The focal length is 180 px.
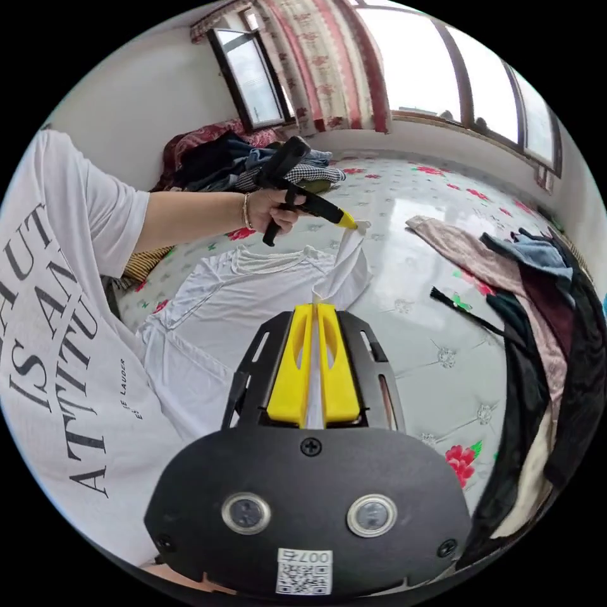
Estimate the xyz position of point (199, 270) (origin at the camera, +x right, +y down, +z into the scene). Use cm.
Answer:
(-32.5, -12.0, 48.6)

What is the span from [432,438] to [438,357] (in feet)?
0.404

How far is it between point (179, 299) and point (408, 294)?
56.1 centimetres

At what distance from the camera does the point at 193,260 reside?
55.0cm

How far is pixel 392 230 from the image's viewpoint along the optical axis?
0.425 metres

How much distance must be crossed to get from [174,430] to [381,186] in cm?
102.4

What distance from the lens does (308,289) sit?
0.348 metres

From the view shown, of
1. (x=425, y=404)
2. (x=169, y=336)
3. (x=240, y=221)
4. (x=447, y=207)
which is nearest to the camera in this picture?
(x=425, y=404)

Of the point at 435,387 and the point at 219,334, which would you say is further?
the point at 219,334

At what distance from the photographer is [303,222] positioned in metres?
0.532

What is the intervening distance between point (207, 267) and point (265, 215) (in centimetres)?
31.6

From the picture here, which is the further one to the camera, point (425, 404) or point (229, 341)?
point (229, 341)

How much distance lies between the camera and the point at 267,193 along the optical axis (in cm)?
23.6

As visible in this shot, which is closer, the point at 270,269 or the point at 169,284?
the point at 270,269

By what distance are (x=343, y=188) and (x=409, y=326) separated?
26.76 inches

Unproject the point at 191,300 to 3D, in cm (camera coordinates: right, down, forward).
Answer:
(-29.6, -2.4, 41.2)

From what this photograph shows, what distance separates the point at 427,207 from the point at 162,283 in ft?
3.282

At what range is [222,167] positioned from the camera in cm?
61.2

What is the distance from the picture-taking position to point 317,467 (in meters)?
0.038

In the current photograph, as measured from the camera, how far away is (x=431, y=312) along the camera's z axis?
272 mm

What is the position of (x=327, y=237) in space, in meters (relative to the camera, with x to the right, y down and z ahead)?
(0.063, -0.194, 0.455)

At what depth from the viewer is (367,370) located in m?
0.072

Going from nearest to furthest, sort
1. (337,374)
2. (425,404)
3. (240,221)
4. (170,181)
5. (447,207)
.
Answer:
(337,374), (425,404), (240,221), (447,207), (170,181)
